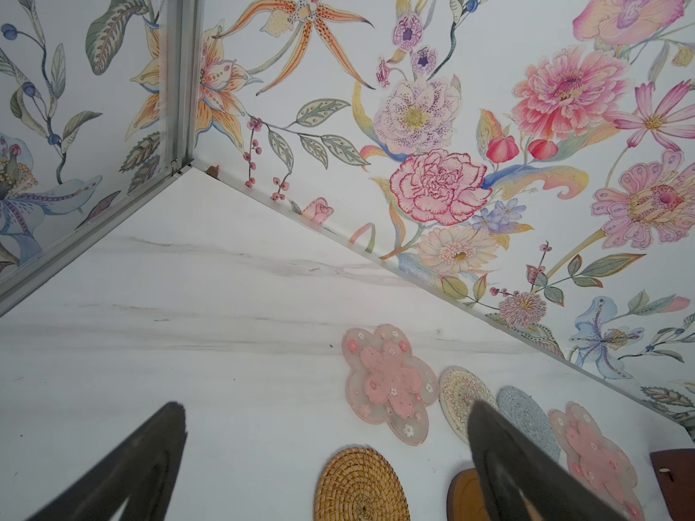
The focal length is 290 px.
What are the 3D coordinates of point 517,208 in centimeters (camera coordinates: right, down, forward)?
(27.9, -8.2, 50.5)

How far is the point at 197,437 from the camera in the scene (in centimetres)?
27.9

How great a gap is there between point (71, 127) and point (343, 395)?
17.64 inches

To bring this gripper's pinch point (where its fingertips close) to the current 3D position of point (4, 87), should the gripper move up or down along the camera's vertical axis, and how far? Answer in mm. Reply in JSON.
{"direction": "up", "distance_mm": 198}

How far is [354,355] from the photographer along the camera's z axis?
16.21 inches

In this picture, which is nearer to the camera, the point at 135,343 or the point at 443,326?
the point at 135,343

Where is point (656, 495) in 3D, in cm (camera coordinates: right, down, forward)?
(48.2, 34.5, 50.6)

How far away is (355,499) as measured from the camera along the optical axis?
0.31m

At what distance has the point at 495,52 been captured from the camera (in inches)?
15.08

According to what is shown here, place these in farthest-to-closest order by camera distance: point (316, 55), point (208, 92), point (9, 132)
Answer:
point (208, 92) > point (316, 55) > point (9, 132)

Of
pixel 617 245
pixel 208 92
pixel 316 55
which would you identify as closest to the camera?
pixel 316 55

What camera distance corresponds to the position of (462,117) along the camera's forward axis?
1.431ft

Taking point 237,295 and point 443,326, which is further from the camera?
point 443,326

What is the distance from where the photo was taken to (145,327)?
315 millimetres

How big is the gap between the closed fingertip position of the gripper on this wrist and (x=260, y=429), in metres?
0.26

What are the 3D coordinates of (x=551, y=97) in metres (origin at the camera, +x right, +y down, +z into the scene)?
(0.268, -0.203, 0.403)

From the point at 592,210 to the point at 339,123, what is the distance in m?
0.42

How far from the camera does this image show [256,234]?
47.0 centimetres

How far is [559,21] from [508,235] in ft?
0.94

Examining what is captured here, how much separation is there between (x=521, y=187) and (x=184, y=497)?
565 mm

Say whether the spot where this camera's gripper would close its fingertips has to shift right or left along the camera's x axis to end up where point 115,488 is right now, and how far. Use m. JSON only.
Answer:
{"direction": "left", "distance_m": 0.044}

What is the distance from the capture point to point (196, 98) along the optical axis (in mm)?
472

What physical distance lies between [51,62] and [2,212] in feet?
0.52

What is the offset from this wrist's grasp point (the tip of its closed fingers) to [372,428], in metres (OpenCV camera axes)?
(0.037, 0.142, 0.269)

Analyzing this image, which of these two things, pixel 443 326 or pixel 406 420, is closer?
pixel 406 420

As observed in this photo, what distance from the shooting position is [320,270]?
0.49 metres

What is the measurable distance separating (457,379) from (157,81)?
2.039ft
